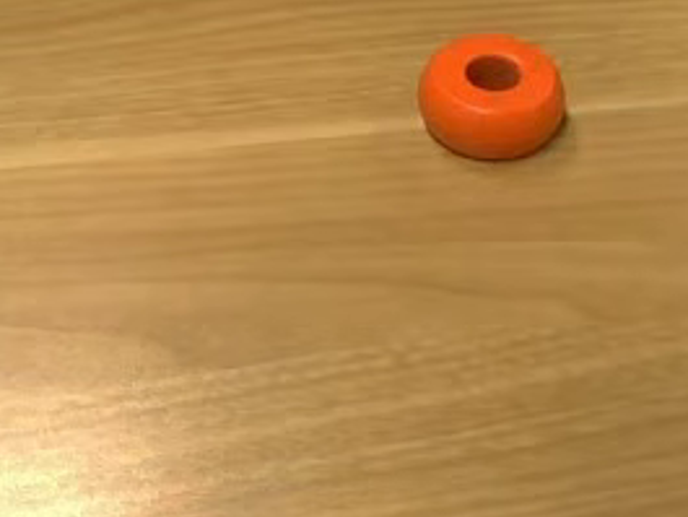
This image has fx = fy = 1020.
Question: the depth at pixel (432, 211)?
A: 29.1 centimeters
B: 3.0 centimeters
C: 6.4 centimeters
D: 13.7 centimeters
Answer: A: 29.1 centimeters

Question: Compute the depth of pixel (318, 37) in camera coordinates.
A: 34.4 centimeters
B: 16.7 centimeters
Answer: A: 34.4 centimeters

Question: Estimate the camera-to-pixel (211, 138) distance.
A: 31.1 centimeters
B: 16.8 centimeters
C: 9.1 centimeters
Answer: A: 31.1 centimeters

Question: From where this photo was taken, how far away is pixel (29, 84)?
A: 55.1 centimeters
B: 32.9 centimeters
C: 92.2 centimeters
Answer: B: 32.9 centimeters

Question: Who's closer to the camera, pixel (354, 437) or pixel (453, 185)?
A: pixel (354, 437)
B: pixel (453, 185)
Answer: A: pixel (354, 437)

